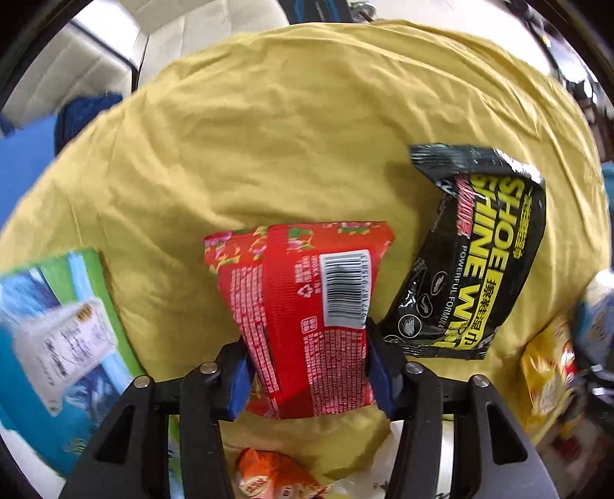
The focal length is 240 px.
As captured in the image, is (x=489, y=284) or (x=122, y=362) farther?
(x=122, y=362)

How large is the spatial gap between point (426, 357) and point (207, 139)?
140mm

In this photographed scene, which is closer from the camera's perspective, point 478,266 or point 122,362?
point 478,266

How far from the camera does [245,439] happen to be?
117 mm

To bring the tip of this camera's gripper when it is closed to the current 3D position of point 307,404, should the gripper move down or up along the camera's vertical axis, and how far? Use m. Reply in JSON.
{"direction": "down", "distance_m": 0.030}

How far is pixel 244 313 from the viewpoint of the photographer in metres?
0.077

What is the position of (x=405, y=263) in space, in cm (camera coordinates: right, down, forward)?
(4.0, 0.1, 9.2)

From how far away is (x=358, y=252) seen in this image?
0.075 m

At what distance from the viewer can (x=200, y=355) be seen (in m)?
0.107

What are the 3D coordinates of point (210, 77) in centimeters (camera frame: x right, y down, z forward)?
(-4.5, -8.5, 7.8)

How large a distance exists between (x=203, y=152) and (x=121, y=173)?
0.050 m

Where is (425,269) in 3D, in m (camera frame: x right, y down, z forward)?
(0.048, 0.003, 0.087)

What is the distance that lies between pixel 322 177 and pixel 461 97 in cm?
8.1

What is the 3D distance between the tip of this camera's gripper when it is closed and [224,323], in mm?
48

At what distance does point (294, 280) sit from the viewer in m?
0.075

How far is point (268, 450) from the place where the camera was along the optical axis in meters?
0.118

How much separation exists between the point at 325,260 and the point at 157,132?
0.096 meters

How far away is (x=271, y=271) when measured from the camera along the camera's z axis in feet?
0.246

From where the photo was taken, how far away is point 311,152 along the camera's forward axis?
86 mm

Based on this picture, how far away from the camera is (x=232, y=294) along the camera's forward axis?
0.249 ft

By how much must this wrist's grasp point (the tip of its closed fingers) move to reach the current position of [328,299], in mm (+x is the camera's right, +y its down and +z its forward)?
(7, -22, -53)

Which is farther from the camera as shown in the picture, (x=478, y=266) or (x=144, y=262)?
(x=144, y=262)

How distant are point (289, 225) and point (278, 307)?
32mm

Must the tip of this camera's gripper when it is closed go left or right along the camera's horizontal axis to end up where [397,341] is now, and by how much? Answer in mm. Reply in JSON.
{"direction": "right", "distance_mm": 40}

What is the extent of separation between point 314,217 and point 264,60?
78mm
